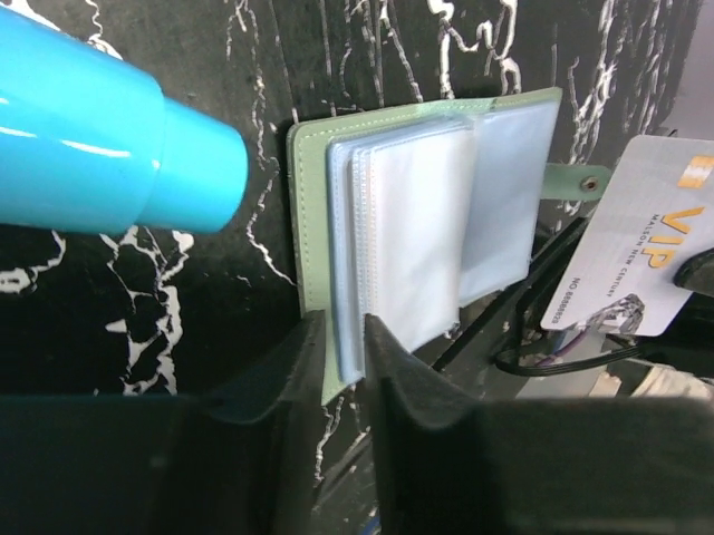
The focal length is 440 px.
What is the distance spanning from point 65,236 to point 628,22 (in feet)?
1.20

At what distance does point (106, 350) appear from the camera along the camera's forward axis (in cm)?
10.7

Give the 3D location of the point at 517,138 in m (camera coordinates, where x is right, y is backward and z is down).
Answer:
(0.075, -0.194, -0.059)

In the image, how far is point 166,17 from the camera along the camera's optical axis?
0.307ft

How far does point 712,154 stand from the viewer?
14.2cm

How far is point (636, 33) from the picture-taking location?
0.32m

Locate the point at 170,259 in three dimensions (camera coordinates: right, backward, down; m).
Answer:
(-0.046, -0.112, -0.003)

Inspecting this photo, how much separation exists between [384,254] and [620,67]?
11.24 inches

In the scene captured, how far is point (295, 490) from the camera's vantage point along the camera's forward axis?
10.6cm

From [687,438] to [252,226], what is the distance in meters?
0.11

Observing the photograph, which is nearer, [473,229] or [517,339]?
[473,229]

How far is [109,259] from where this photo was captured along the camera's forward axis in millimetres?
101

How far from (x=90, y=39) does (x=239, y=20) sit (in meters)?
0.04

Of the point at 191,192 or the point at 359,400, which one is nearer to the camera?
the point at 191,192

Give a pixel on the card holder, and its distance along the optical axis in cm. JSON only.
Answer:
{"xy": [307, 223], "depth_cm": 13.6}

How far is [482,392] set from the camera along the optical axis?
332mm

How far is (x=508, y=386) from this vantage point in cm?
37.2

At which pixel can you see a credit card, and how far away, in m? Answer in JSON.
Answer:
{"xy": [625, 223], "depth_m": 0.156}

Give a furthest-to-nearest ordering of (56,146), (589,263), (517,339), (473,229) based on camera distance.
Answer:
(517,339) → (473,229) → (589,263) → (56,146)
